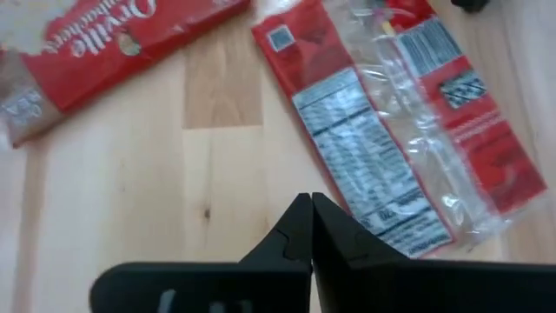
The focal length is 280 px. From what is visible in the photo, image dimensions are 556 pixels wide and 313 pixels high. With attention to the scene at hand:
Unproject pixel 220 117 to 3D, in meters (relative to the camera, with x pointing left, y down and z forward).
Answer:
(0.036, -0.023, 0.164)

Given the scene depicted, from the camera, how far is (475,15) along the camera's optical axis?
0.187 m

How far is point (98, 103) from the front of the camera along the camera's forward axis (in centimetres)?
16.3

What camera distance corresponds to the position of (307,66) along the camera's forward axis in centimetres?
16.8

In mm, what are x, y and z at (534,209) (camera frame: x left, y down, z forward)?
(-142, 29, 157)

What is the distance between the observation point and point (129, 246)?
0.145 meters

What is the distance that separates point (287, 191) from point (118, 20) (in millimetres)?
144

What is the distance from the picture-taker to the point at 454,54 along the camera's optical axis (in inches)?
6.73

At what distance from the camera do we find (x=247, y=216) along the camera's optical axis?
0.496ft

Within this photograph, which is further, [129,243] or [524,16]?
[524,16]

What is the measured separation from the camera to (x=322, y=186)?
15.6 centimetres

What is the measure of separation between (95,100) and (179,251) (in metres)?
0.101

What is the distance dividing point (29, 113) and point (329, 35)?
0.589 feet

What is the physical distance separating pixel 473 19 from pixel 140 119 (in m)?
0.223

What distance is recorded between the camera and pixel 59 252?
0.471ft

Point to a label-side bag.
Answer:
[392, 130]

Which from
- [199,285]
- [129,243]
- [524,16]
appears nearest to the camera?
[199,285]

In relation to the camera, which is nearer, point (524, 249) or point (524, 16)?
point (524, 249)
